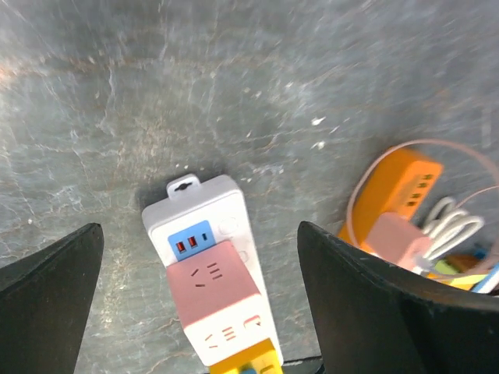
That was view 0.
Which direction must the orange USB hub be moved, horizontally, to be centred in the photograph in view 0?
left

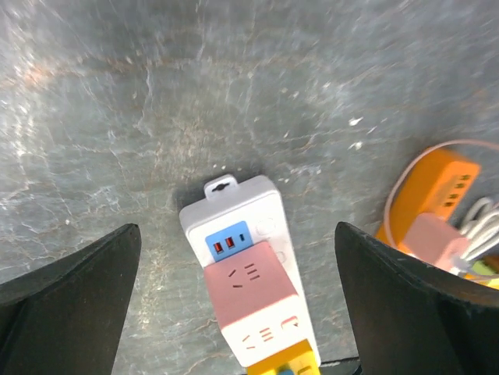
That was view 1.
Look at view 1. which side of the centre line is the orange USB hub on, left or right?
right

